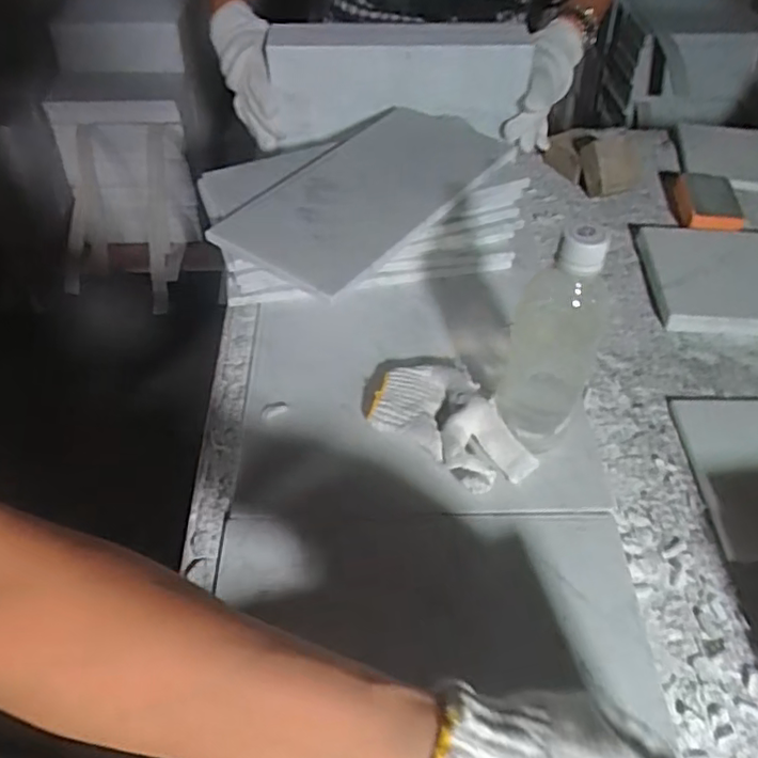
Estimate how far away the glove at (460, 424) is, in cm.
55.3
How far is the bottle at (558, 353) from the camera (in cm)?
49.2
